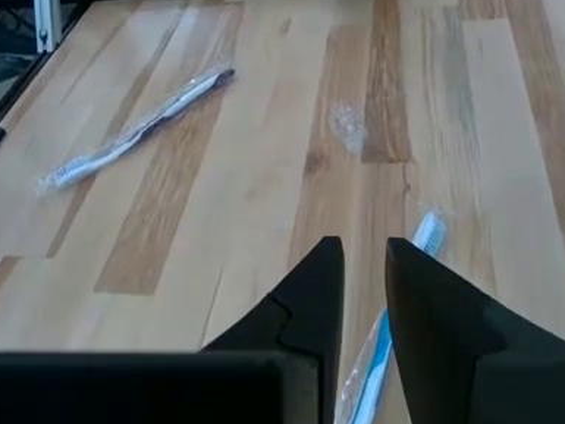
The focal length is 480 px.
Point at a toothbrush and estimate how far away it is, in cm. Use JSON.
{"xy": [81, 166], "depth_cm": 39.8}
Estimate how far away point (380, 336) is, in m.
0.274
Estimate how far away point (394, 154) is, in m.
0.364
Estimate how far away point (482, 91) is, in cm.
39.4
